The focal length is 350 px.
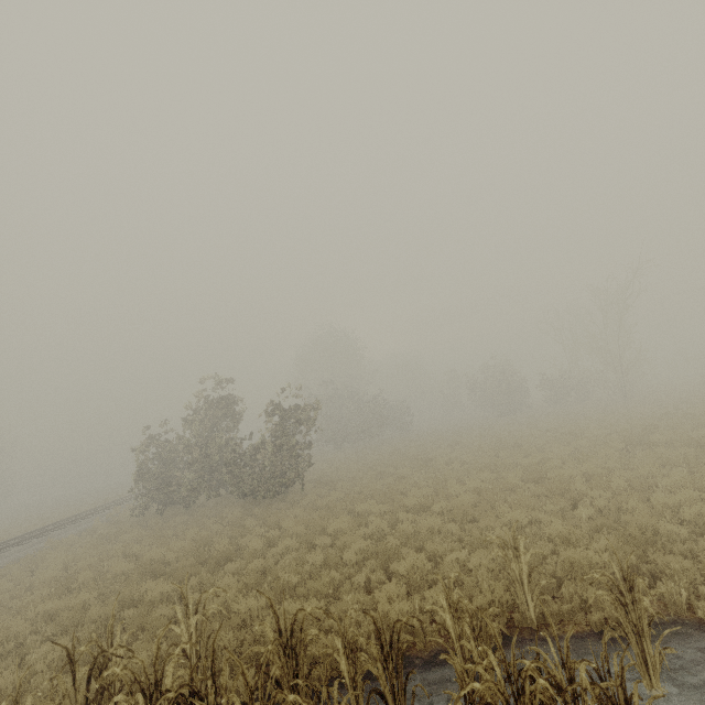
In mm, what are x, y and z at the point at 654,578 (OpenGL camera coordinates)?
(5093, -3813, -5938)

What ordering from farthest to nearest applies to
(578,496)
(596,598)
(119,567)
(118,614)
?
(119,567)
(578,496)
(118,614)
(596,598)

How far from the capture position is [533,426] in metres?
25.3

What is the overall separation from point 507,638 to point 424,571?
194 centimetres

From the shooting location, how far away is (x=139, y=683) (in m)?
3.64

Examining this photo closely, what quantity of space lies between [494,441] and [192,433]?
18.3 meters

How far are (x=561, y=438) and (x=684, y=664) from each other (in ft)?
53.4

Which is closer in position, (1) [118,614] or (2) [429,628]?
(2) [429,628]

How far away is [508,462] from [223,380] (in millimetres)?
15521

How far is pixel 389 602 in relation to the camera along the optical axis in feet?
21.2

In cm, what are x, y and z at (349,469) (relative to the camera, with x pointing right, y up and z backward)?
(-17, -725, -2178)

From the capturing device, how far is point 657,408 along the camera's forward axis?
71.0ft

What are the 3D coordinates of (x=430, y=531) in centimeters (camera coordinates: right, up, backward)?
(216, -497, -980)

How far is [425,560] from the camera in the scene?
7.83 metres

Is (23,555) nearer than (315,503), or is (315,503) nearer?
(315,503)

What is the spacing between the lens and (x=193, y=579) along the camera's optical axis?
880cm

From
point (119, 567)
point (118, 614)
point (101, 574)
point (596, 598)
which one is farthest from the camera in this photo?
point (101, 574)

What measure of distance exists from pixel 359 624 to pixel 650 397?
32670 mm

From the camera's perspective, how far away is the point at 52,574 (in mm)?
11781

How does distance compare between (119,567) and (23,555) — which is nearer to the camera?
(119,567)

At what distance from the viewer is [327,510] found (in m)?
13.5

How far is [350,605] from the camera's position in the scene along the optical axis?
657 centimetres

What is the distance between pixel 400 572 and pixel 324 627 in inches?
74.4
